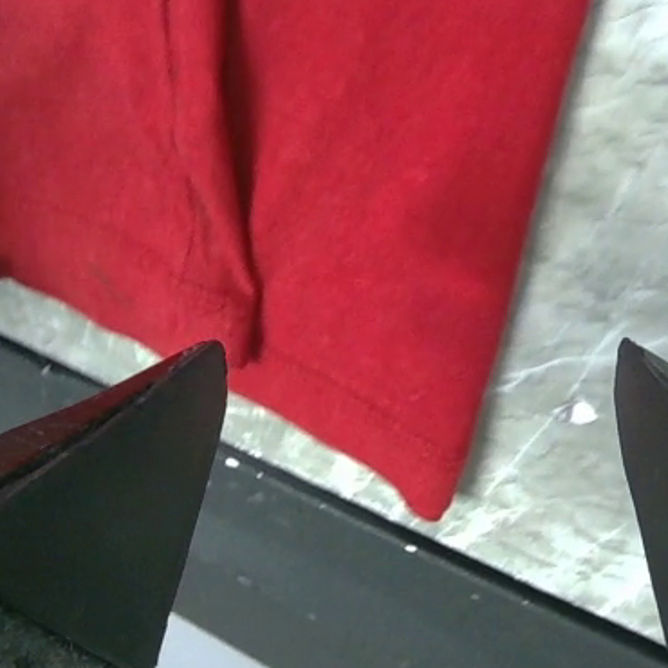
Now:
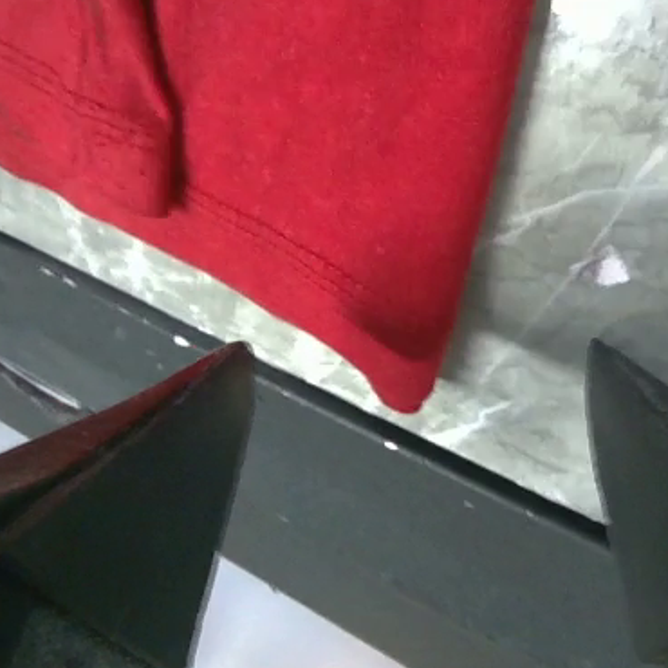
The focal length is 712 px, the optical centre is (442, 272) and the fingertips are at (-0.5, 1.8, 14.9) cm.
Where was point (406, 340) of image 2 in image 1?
[430, 463]
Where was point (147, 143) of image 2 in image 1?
[235, 314]
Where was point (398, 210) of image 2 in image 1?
[427, 369]
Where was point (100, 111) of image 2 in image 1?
[200, 290]
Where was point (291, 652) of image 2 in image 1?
out of view
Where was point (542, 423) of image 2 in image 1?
[534, 526]
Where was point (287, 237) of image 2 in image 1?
[340, 385]
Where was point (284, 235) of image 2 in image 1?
[337, 384]
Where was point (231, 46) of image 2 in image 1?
[305, 250]
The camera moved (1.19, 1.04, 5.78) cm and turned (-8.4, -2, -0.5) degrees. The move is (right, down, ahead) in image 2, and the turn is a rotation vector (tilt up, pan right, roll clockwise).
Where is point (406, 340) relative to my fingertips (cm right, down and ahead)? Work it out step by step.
Match in image 1: (430, 463)
Lens distortion: small
With the camera's turn undone = (430, 463) rotated by (8.4, 2, 0.5) degrees = (454, 355)
Disparity in x = 454 - 406 = 48 px
Pixels from centre = 454 - 442 = 12 px
Depth = (focal length · move right - pixels from centre · move ahead) / disparity = (712 · 1.19 - 12 · 5.78) / 48 = (847.28 - 69.36) / 48 = 777.92 / 48 = 16.2 cm
Right of the camera = (x - centre x) · depth / focal length = (406 - 442) · 16.2 / 712 = -0.8 cm
Down from the camera = (y - centre y) · depth / focal length = (340 - 272) · 16.2 / 712 = 1.5 cm
Offset = (right, down, depth) - fingertips = (-0.8, 1.5, 16.2) - (-0.5, 1.8, 14.9) = (-0.3, -0.3, 1.3) cm
Between the fingers? maybe
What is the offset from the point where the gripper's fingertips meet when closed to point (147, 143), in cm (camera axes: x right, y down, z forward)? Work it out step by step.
Match in image 1: (235, 314)
Lens distortion: small
With the camera's turn undone = (235, 314) rotated by (8.4, 2, 0.5) degrees = (261, 208)
Disparity in x = 261 - 147 = 114 px
Pixels from centre = 261 - 442 = -181 px
Depth = (focal length · move right - pixels from centre · move ahead) / disparity = (712 · 1.19 - (-181) · 5.78) / 114 = (847.28 - (-1046.18)) / 114 = 1893.46 / 114 = 16.6 cm
Right of the camera = (x - centre x) · depth / focal length = (147 - 442) · 16.6 / 712 = -6.9 cm
Down from the camera = (y - centre y) · depth / focal length = (143 - 272) · 16.6 / 712 = -3.0 cm
Offset = (right, down, depth) - fingertips = (-6.9, -3.0, 16.6) - (-0.5, 1.8, 14.9) = (-6.4, -4.8, 1.7) cm
Between the fingers? no
